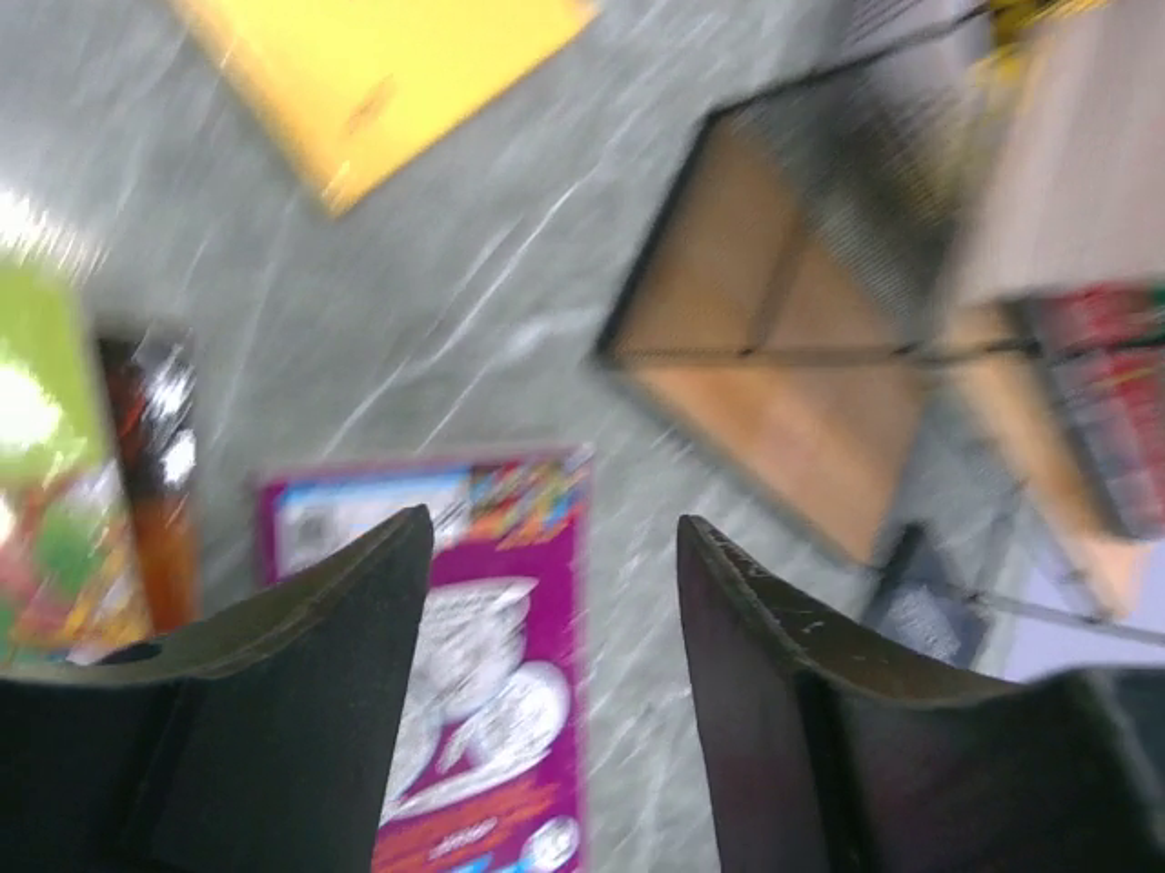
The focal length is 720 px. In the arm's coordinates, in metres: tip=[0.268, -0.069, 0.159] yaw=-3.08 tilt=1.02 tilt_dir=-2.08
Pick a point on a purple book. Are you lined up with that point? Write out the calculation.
Purple book: at (483, 795)
Where the gripper would land if lowered vertically: (299, 460)
Error right in the image ≈ 0.063 m
Error up in the image ≈ -0.143 m
Image right, in the arm's axes = (cos(yaw), sin(yaw)) = (cos(-3.08), sin(-3.08)) = (-0.998, -0.062)
Image up, in the arm's axes = (-sin(yaw), cos(yaw)) = (0.062, -0.998)
Move = error right × image right + error up × image up = 0.063 × (-0.998, -0.062) + (-0.143) × (0.062, -0.998) = (-0.072, 0.139) m
Goal = tip + move = (0.268, -0.069) + (-0.072, 0.139) = (0.196, 0.070) m
Distance to move = √((-0.072)² + 0.139²) = 0.157 m
Lined up (within 0.02 m)? 0.157 ≥ 0.02, so no
